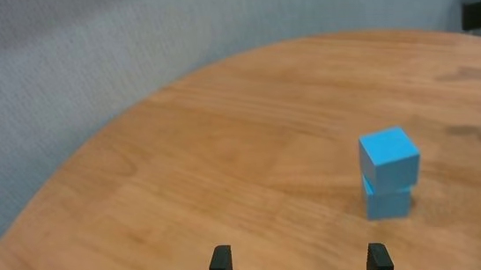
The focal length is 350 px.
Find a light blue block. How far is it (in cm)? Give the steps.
Location: (388, 152)
Endpoints: (381, 131), (398, 190)
Span in the image = sqrt((398 - 381)^2 + (190 - 131)^2) = 61 px
True span: about 4.1 cm
Distance from the camera = focal length * true span / span in the image = 350 * 4.1 / 61 = 23.5 cm
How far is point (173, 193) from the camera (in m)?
0.322
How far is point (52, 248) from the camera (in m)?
0.302
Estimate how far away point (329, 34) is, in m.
0.493
